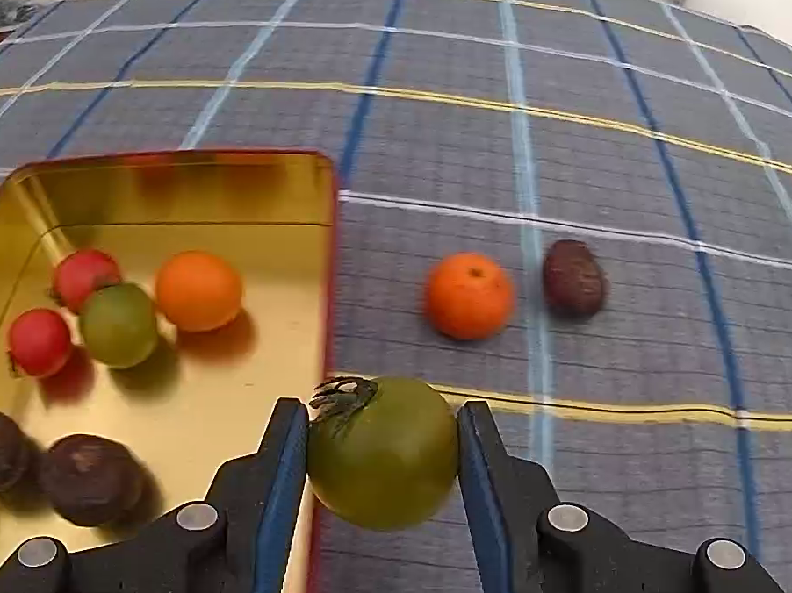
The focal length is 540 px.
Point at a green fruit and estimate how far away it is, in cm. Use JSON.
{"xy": [384, 446], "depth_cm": 10.8}
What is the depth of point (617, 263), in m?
0.264
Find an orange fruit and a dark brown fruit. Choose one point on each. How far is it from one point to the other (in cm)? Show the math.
Orange fruit: at (466, 287), depth ≈ 21.8 cm
Dark brown fruit: at (574, 283), depth ≈ 22.7 cm
Gap in the image plane ≈ 5.0 cm
Depth gap = 22.7 - 21.8 = 0.9 cm
Distance = sqrt(gap in the image plane^2 + depth gap^2) = sqrt(5.0^2 + 0.9^2) = 5.1 cm
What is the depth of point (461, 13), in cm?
46.0
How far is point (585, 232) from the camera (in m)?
0.278
